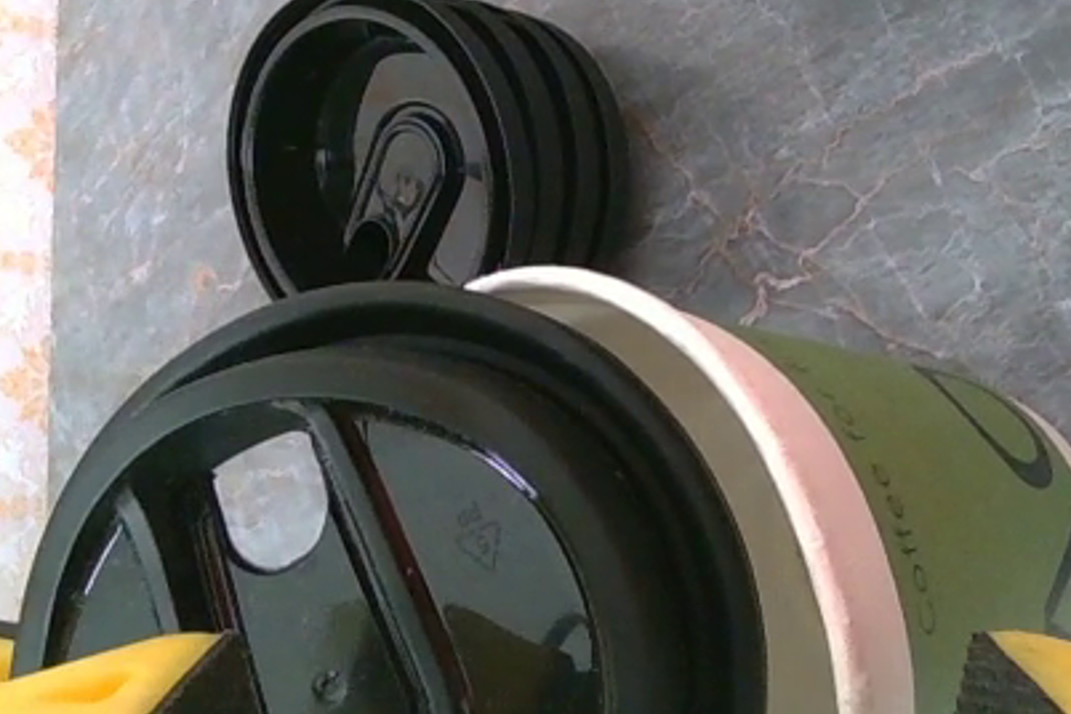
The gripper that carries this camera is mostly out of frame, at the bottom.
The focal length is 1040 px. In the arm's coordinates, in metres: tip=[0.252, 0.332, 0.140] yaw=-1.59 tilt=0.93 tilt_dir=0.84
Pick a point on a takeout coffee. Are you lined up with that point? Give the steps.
Takeout coffee: pixel (885, 539)
Where the gripper would land if lowered straight down: (603, 681)
Offset right in the picture: about 0.013 m
Offset up in the picture: about 0.011 m
Picture right, in the arm's axes = (cos(yaw), sin(yaw)) = (cos(-1.59), sin(-1.59)) = (-0.019, -1.000)
Picture up, in the arm's axes = (-sin(yaw), cos(yaw)) = (1.000, -0.019)
Move = offset right * picture right + offset up * picture up = 0.013 * (-0.019, -1.000) + 0.011 * (1.000, -0.019) = (0.011, -0.013) m
Target = tip + move = (0.252, 0.332) + (0.011, -0.013) = (0.263, 0.319) m
Distance to move = sqrt(0.011^2 + (-0.013)^2) = 0.017 m
Lined up (within 0.02 m)? 0.017 < 0.02, so yes
